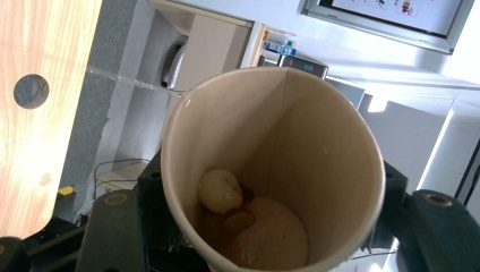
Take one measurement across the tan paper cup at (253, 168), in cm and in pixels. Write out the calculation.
True span ≈ 6.3 cm
Edge pixels: (161, 168), (383, 170)
Span in the image = sqrt((383 - 161)^2 + (170 - 168)^2) = 222 px
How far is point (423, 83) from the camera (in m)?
1.494
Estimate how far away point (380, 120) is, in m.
2.199
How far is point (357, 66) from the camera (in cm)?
155.2
